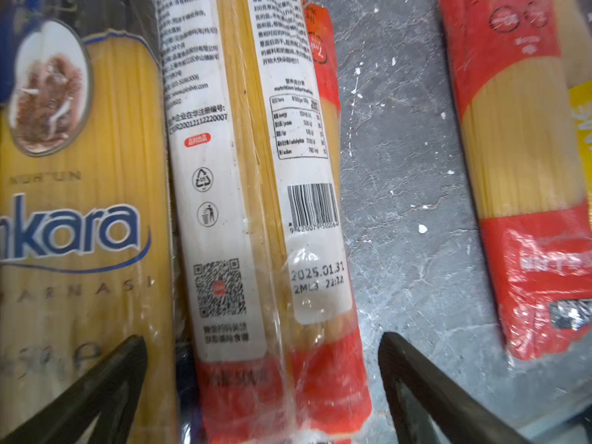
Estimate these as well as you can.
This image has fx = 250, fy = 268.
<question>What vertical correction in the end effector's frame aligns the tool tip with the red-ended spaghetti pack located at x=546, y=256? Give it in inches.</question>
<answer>down 1 in</answer>
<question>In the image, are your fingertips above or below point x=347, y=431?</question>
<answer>above</answer>
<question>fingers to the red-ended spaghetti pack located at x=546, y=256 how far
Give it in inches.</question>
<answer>about 9 in</answer>
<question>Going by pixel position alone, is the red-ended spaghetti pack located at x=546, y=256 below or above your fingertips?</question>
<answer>above</answer>
